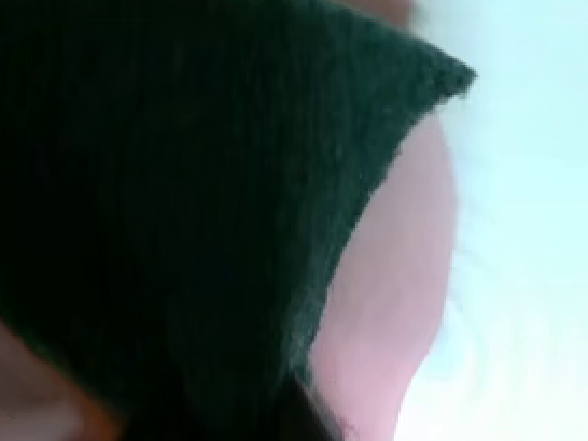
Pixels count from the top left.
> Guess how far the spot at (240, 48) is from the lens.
Estimated at 8.7 centimeters.
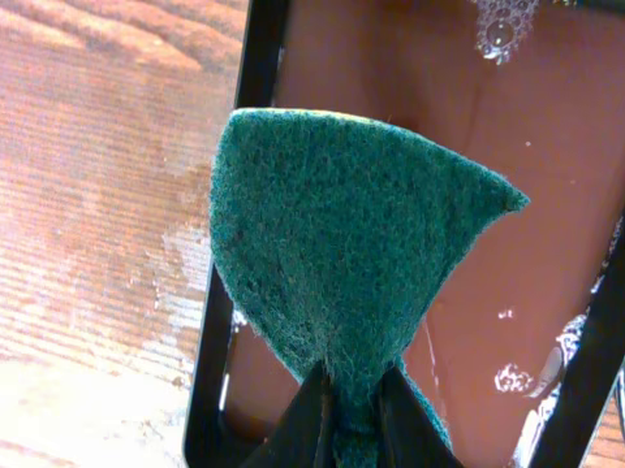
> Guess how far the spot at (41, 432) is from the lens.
Estimated at 28.1 centimeters.
